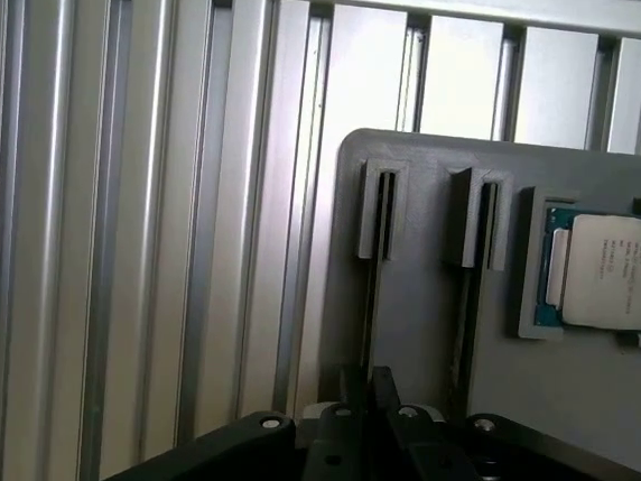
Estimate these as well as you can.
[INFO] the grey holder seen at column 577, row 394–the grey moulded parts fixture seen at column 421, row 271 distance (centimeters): 8.2
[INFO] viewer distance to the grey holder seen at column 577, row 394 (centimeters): 17.4
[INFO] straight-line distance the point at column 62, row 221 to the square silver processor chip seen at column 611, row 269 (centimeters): 21.6
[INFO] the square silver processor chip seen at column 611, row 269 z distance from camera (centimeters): 16.0
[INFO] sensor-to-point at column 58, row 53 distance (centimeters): 18.0
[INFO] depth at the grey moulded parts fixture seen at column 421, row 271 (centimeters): 17.4
